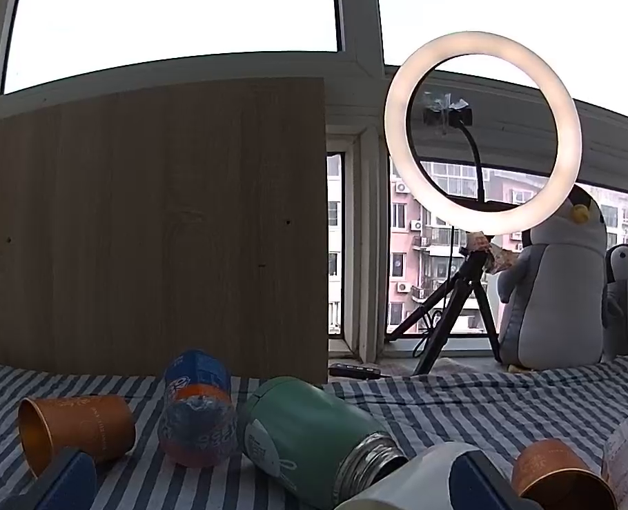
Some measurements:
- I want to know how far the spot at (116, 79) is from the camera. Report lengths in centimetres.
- 56.3 centimetres.
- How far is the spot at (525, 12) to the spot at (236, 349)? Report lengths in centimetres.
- 77.3 centimetres.
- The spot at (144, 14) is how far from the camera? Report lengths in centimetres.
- 58.2 centimetres.
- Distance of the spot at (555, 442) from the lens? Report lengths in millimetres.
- 245 millimetres.
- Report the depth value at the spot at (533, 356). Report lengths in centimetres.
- 55.2 centimetres.
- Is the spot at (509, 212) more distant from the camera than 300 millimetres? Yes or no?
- Yes.
